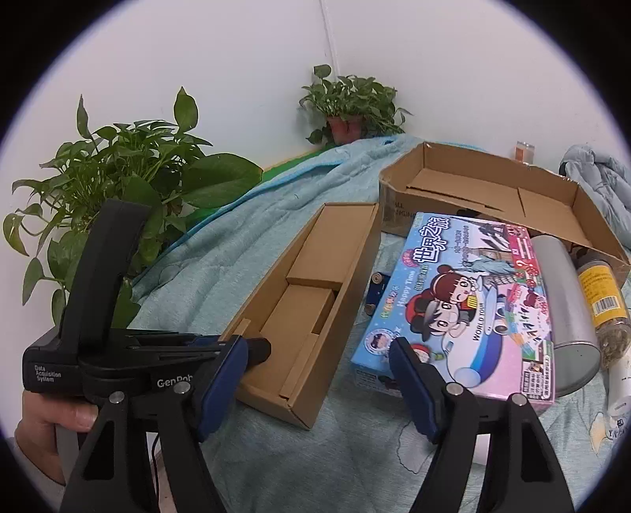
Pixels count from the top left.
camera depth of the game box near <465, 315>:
12.4 centimetres.
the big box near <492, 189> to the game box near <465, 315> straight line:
48.7 centimetres.
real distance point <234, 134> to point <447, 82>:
87.9 centimetres.
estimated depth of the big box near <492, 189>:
43.0 centimetres.
